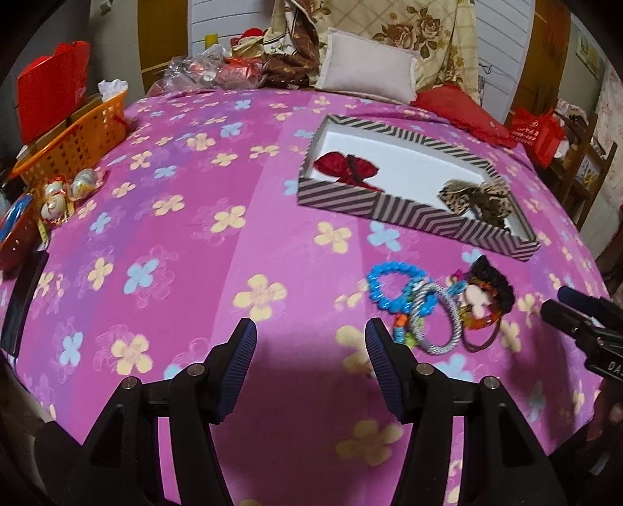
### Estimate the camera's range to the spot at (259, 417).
About 12.8 cm

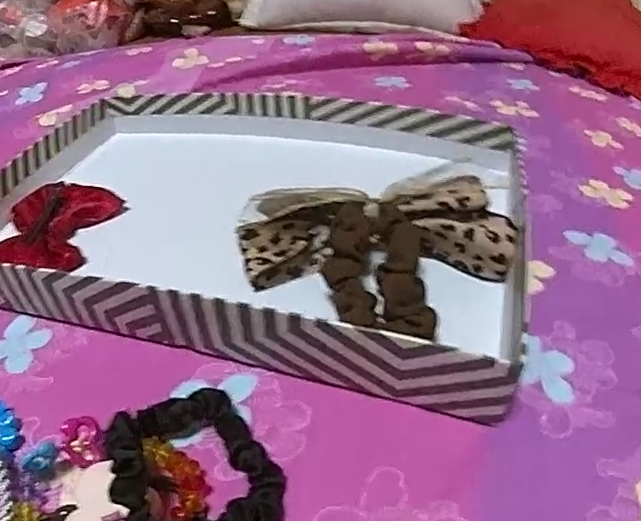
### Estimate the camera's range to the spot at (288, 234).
About 28.4 cm

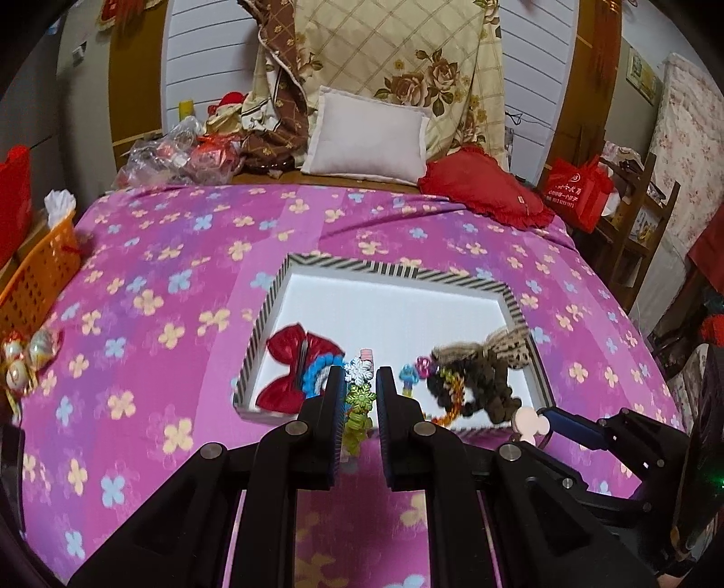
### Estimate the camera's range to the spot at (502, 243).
About 55.6 cm

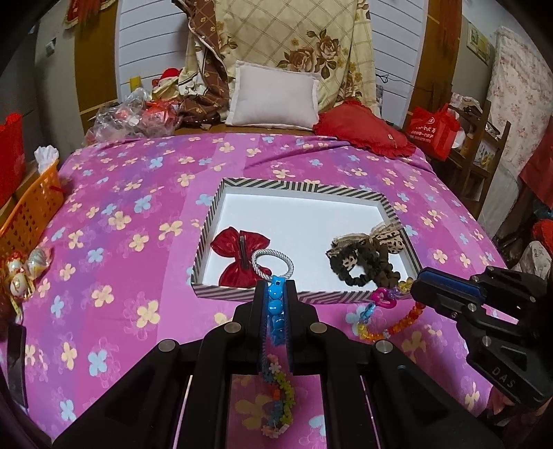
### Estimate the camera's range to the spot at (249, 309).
About 9.6 cm

